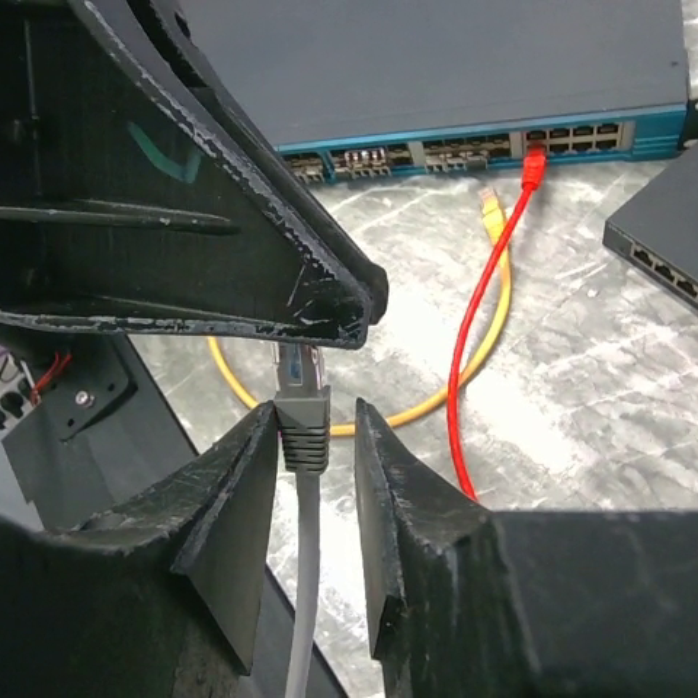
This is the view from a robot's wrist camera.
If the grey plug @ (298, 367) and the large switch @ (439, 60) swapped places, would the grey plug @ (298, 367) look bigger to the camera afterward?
no
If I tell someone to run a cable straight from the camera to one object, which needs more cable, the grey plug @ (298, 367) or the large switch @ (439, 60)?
the large switch
